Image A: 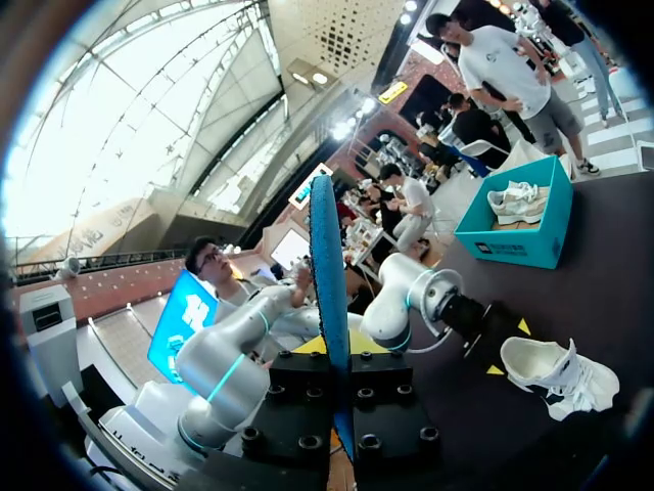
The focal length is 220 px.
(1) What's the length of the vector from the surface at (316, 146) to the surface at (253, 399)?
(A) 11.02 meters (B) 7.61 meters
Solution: (B)
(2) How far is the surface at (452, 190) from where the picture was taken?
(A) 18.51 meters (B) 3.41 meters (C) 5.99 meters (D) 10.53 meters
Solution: (B)
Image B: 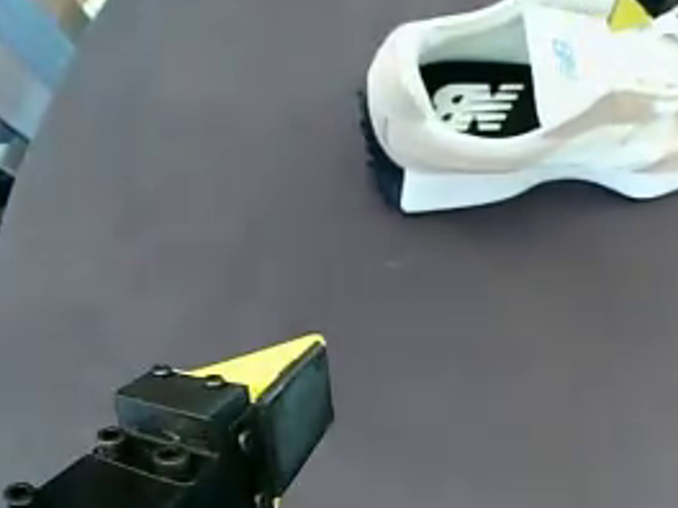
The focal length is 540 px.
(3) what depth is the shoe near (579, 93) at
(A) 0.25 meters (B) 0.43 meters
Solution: (A)
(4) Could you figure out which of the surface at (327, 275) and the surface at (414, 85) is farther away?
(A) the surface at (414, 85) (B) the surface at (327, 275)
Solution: (B)
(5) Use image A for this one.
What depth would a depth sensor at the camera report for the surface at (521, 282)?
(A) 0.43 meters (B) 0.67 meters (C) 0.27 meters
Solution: (A)
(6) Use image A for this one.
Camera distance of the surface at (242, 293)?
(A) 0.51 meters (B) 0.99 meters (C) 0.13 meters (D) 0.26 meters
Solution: (B)
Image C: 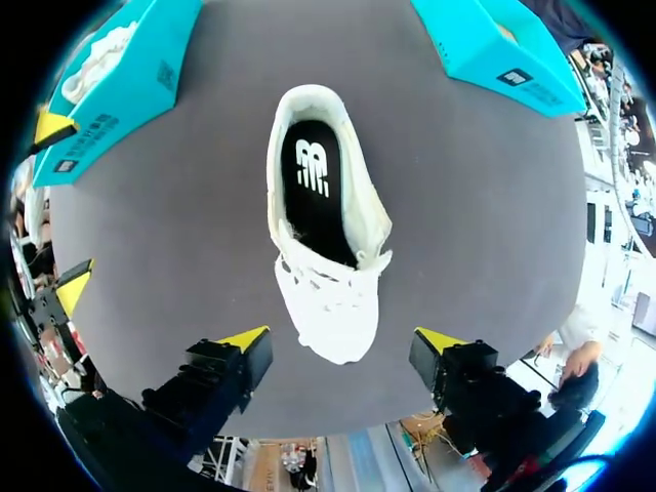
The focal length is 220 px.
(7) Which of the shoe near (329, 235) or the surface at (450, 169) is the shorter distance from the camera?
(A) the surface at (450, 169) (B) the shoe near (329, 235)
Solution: (B)
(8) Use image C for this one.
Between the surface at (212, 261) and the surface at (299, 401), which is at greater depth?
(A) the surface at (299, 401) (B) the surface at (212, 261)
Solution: (A)
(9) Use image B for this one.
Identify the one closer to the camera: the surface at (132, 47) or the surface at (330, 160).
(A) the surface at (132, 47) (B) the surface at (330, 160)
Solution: (B)
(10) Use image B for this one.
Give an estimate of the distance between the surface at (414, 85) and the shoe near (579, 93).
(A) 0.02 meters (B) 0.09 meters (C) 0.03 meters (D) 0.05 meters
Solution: (B)
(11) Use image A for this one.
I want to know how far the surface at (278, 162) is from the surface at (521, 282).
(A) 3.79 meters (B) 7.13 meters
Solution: (B)
